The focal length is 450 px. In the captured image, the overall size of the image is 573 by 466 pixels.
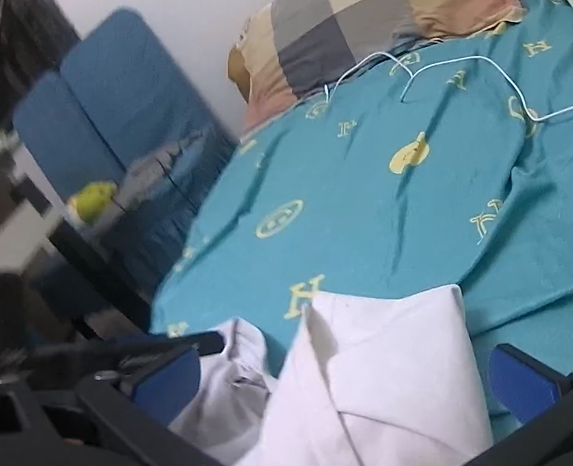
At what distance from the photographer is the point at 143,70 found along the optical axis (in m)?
1.38

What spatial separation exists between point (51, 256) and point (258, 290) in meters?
1.09

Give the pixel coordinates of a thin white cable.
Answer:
[466,58]

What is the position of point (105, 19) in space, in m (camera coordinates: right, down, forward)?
(-0.641, -0.724, 1.340)

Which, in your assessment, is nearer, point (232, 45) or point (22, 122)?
point (232, 45)

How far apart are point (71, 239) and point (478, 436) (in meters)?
0.95

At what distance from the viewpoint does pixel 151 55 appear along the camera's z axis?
1367 mm

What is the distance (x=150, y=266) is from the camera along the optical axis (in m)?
1.30

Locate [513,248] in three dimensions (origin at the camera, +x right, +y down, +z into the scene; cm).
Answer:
(19.1, 1.2, 35.0)

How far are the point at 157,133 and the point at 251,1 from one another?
535 mm

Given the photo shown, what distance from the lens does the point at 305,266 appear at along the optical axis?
1.652 feet

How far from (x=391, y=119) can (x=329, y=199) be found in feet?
0.60

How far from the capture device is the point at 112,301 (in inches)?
40.44

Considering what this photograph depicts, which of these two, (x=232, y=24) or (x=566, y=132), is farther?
(x=232, y=24)

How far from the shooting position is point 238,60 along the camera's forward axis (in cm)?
124.3

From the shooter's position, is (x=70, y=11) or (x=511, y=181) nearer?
(x=511, y=181)

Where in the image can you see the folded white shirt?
[386,376]

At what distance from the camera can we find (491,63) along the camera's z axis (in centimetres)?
64.0

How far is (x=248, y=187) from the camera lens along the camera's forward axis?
76.6cm
